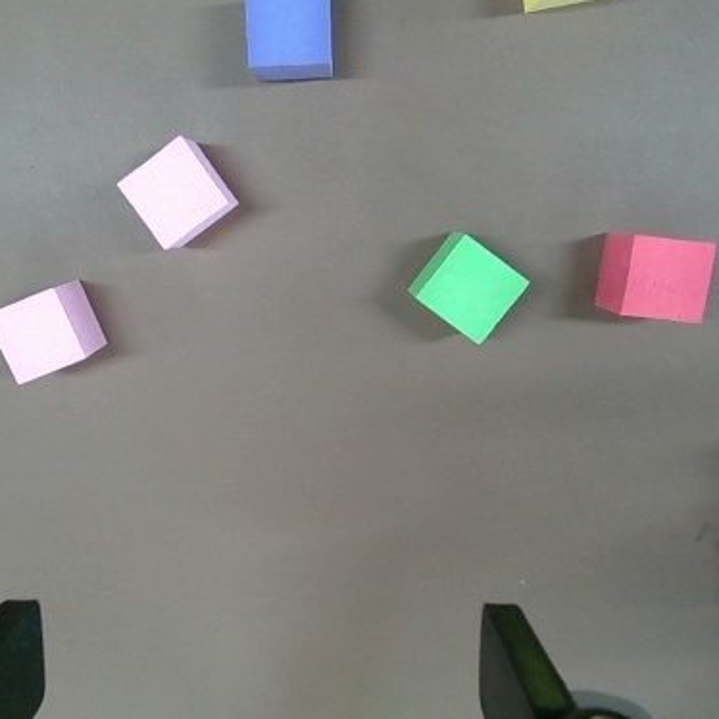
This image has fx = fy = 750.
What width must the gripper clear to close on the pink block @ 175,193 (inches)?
2.5 in or so.
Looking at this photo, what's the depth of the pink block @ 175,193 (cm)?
Around 54.9 cm.
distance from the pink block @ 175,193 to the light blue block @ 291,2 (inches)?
Looks like 6.1 in.
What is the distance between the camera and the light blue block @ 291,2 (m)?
It's about 0.519 m away.
